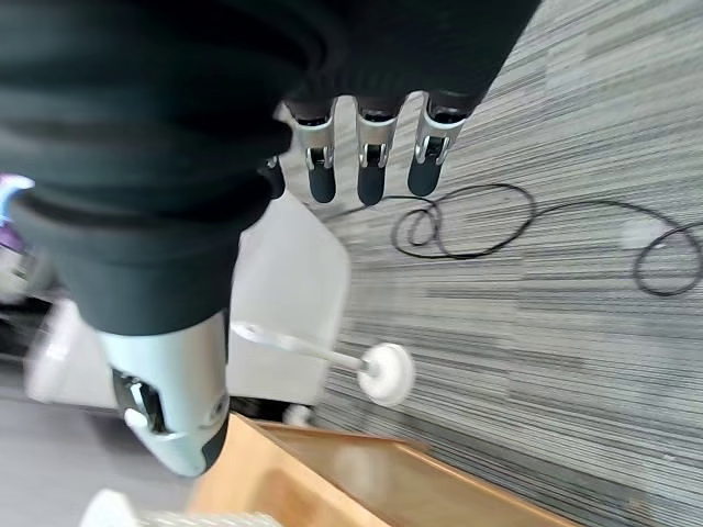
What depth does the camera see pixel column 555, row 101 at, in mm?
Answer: 737
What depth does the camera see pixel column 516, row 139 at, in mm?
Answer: 773
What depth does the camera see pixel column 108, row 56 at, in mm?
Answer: 41
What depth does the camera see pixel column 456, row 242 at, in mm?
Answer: 791
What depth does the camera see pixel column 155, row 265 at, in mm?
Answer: 65
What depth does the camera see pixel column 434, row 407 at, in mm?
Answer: 692
